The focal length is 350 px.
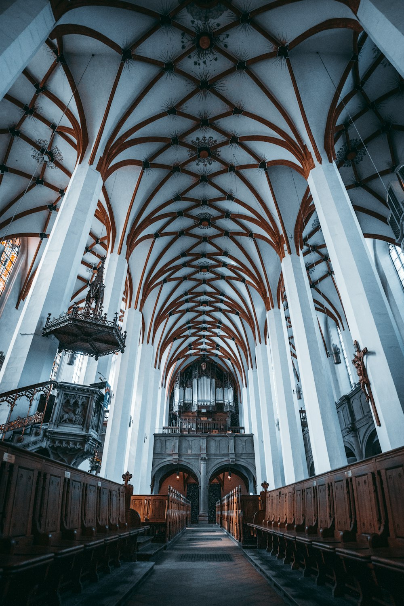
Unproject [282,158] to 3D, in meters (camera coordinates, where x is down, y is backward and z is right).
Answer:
(-5.07, -12.18, 2.84)

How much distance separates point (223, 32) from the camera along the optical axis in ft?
32.2

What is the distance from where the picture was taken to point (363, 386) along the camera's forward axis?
6.91 m

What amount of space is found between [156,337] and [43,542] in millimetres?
19822

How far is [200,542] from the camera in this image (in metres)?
10.3

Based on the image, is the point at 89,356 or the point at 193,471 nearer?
the point at 89,356

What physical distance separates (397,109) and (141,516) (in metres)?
14.7

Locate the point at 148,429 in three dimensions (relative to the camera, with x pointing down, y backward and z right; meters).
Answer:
(7.27, -19.86, -3.05)

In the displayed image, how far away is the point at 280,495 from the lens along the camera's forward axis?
7.42 meters

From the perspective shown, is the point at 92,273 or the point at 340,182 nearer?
the point at 340,182

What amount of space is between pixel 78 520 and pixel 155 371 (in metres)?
18.3

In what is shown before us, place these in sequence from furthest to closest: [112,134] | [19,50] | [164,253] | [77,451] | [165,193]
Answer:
[164,253] > [165,193] > [112,134] > [77,451] > [19,50]

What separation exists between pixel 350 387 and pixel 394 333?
10.9 m

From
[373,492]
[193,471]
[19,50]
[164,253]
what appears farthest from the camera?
[193,471]

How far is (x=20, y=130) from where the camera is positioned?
11.5m

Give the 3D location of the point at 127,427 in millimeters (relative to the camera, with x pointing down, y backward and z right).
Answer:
(4825, -13438, -2911)

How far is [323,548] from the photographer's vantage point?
3.42 m

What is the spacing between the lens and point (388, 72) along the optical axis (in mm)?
9812

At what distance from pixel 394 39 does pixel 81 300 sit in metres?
17.0

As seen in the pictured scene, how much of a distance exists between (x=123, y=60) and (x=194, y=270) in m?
11.8

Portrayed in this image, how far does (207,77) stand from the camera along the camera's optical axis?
11.0 metres

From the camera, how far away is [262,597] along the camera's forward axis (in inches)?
151
